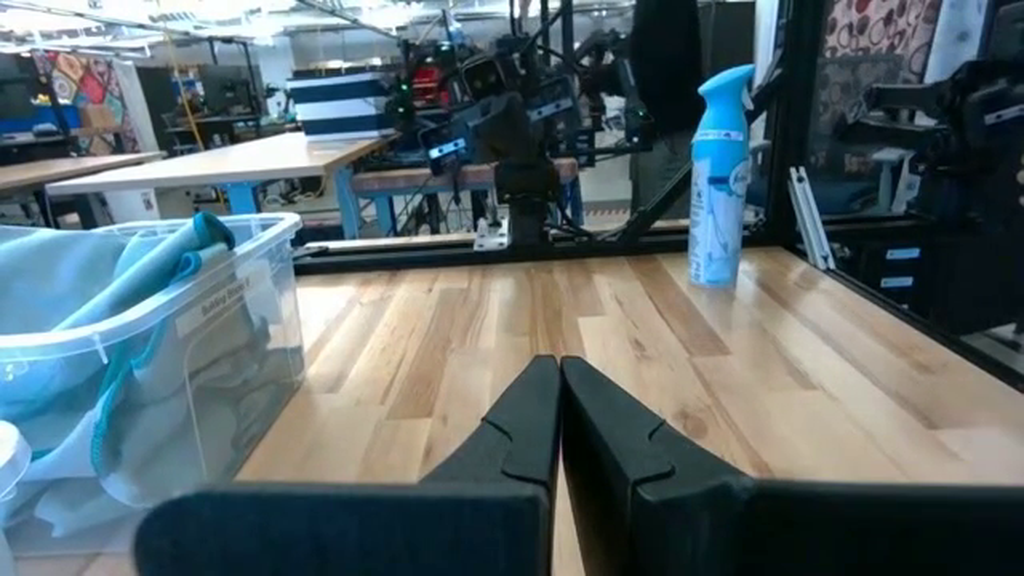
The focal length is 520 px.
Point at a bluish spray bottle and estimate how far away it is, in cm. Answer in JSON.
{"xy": [722, 176], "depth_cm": 56.7}
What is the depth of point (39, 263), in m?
0.317
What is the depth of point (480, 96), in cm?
57.4
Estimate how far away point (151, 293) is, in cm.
29.2
